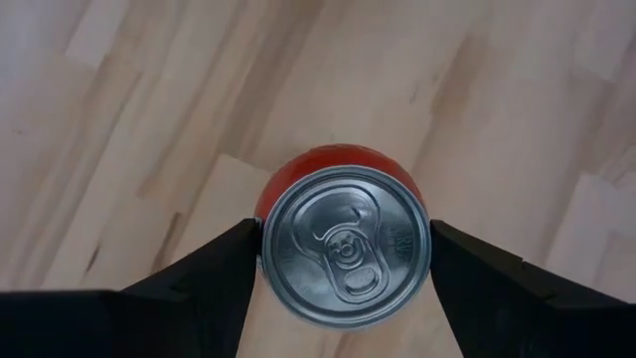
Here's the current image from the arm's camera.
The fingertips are 12.7cm off the table.
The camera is 23.4cm above the table.
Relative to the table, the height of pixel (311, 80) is 0.0cm.
